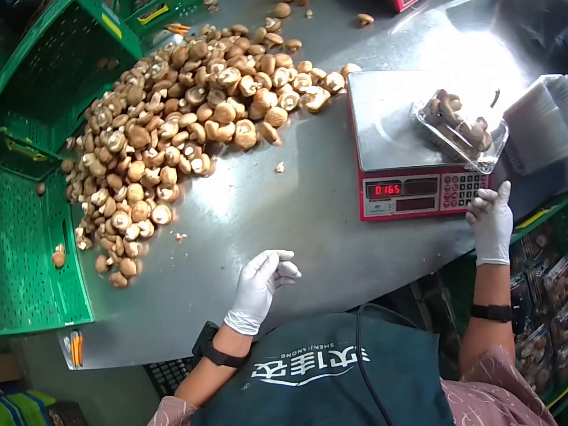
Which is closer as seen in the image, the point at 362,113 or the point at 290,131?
the point at 362,113

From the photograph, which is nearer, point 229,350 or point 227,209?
point 229,350

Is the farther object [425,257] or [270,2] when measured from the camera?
[270,2]

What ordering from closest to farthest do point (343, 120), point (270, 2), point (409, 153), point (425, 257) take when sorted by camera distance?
1. point (409, 153)
2. point (425, 257)
3. point (343, 120)
4. point (270, 2)

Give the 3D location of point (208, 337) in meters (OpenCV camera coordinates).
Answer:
(-0.135, 0.219, 0.443)

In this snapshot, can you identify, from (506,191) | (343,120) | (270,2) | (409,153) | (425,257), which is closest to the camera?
(506,191)

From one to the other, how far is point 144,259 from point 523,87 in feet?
3.983

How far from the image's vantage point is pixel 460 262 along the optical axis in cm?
64.2

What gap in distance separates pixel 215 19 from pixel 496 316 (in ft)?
3.571

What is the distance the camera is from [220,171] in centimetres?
65.8

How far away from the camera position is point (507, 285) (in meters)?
0.333

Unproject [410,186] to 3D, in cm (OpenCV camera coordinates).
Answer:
(24.7, -4.9, 50.2)

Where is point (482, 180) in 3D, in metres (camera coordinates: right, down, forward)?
(0.415, -0.063, 0.471)

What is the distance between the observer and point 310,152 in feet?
2.014

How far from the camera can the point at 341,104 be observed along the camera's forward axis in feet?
2.034

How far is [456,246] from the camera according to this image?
20.73 inches

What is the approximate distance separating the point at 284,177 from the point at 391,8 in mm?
609

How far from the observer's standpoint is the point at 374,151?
0.480 metres

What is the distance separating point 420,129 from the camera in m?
0.456

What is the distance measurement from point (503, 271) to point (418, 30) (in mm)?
674

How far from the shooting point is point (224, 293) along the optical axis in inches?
23.85

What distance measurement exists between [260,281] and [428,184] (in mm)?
365

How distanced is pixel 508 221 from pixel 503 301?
13.6 cm
